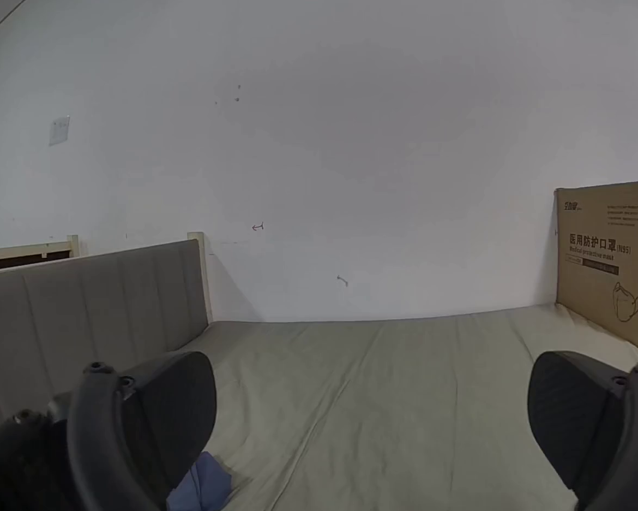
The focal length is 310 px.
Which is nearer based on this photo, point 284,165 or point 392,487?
point 392,487

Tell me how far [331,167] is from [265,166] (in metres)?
0.271

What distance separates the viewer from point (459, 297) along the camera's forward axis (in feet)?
3.780

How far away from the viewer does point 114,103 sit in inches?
52.34

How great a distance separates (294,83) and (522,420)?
1.338 meters

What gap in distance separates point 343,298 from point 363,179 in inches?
18.70

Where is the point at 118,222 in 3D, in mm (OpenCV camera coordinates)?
(-1030, -132, 1391)

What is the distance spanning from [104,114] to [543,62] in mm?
2231

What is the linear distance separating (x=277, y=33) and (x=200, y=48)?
39.8cm

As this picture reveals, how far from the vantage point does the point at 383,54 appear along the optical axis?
3.484ft

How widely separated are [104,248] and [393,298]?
57.96 inches

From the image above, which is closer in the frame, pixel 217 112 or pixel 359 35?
pixel 359 35

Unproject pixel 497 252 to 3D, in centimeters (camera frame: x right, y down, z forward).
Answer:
(70.9, 0.3, 110.3)

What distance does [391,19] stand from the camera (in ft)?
3.380

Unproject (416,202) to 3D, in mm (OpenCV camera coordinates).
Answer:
(370, -199, 1131)

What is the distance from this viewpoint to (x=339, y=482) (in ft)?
1.415

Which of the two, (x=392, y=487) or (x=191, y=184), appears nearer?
(x=392, y=487)

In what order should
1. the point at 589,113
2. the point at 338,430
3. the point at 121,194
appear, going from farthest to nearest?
the point at 121,194
the point at 589,113
the point at 338,430

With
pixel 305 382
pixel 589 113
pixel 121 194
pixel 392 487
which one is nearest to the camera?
pixel 392 487

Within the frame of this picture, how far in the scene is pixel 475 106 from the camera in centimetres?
102.8

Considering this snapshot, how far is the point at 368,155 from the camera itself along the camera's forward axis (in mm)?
1136

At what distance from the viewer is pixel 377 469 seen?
0.449 m

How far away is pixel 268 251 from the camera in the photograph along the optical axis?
125.9 centimetres
